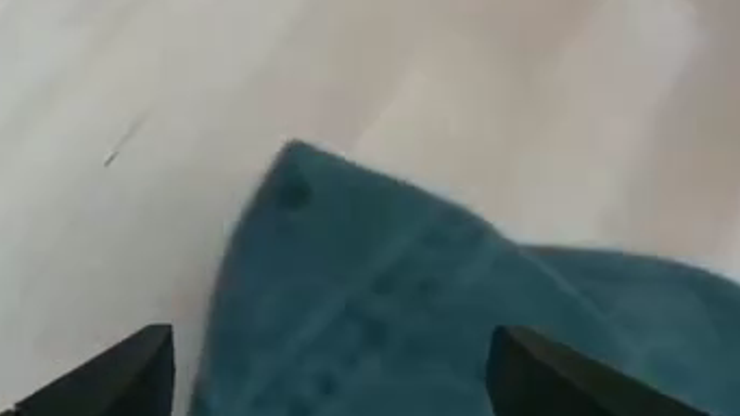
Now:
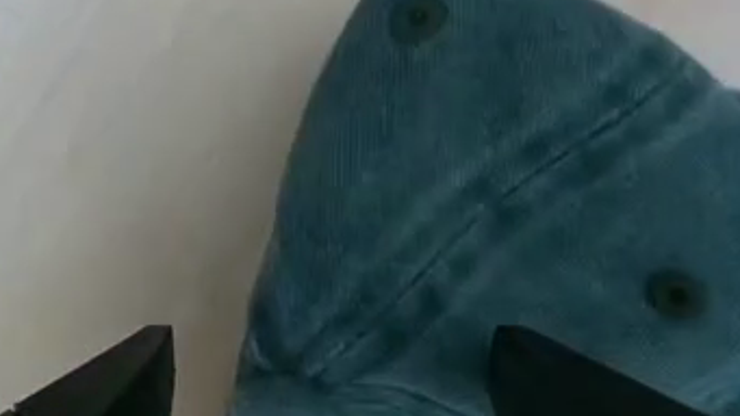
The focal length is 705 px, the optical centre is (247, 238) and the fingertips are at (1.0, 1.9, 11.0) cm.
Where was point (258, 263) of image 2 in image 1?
[195, 373]
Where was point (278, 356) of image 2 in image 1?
out of view
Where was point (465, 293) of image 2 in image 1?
[352, 382]
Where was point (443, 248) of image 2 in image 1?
[331, 349]
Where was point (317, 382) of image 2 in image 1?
out of view
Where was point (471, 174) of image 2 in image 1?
[343, 297]
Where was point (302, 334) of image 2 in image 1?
out of view
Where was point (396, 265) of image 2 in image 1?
[296, 363]
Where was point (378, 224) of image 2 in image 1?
[280, 333]
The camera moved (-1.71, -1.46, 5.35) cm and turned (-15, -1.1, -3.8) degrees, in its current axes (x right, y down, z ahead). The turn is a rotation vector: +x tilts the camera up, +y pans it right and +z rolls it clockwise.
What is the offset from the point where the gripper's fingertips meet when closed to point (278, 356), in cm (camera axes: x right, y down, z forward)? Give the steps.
Same point in image 1: out of view, so can't triangulate
Estimated depth ≈ 13.6 cm
Right of the camera = (x - centre x) * depth / focal length = (278 - 247) * 13.6 / 705 = 0.6 cm
Down from the camera = (y - centre y) * depth / focal length = (356 - 238) * 13.6 / 705 = 2.3 cm
Offset = (right, down, depth) - fingertips = (0.6, 2.3, 13.6) - (1.0, 1.9, 11.0) = (-0.4, 0.4, 2.6) cm
Between the fingers? no
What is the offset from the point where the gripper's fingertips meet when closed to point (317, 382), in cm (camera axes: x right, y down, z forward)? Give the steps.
Same point in image 1: out of view, so can't triangulate
Estimated depth ≈ 13.6 cm
Right of the camera = (x - centre x) * depth / focal length = (317 - 247) * 13.6 / 705 = 1.4 cm
Down from the camera = (y - centre y) * depth / focal length = (382 - 238) * 13.6 / 705 = 2.8 cm
Offset = (right, down, depth) - fingertips = (1.4, 2.8, 13.6) - (1.0, 1.9, 11.0) = (0.4, 0.9, 2.6) cm
Between the fingers? no
